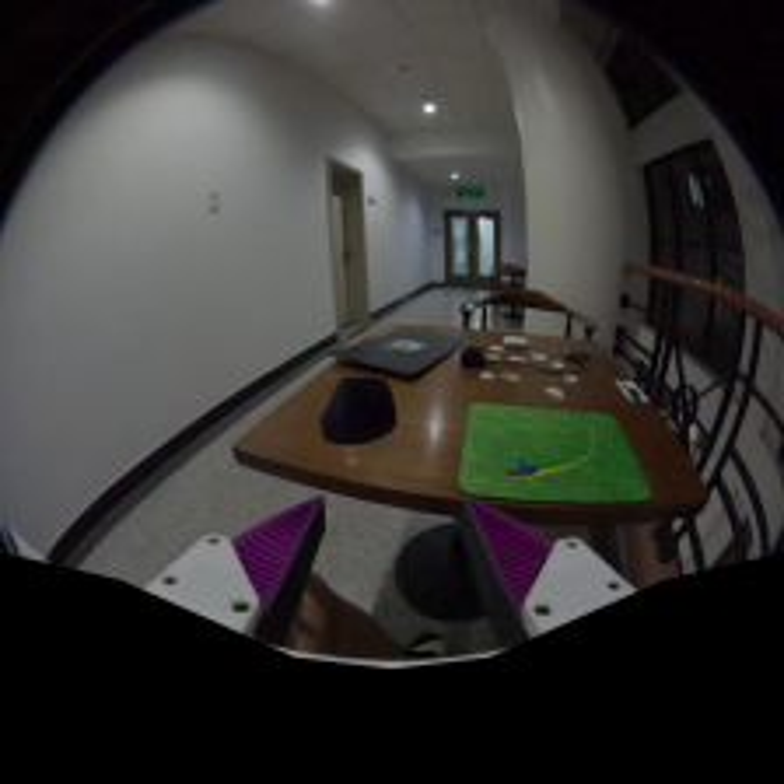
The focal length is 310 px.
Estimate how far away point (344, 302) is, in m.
3.749
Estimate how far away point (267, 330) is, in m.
2.293
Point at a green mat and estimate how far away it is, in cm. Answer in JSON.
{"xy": [554, 449], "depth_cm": 36.4}
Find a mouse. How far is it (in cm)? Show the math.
Location: (358, 411)
Endpoints: (327, 411), (393, 411)
Size in pixels = 393 - 327 = 66 px
Actual size ≈ 9.3 cm
Depth = focal length * actual size / size in pixels = 310 * 9.3 / 66 = 43.7 cm
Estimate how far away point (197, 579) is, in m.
0.068
